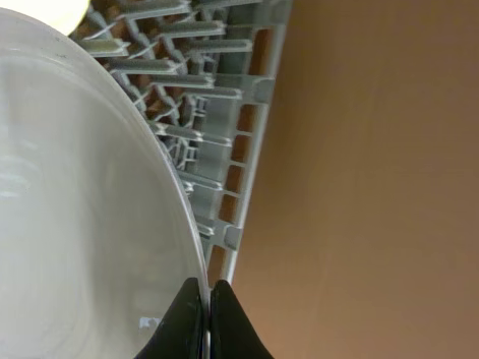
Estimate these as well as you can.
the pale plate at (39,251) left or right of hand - left
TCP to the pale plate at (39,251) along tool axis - 1.5in
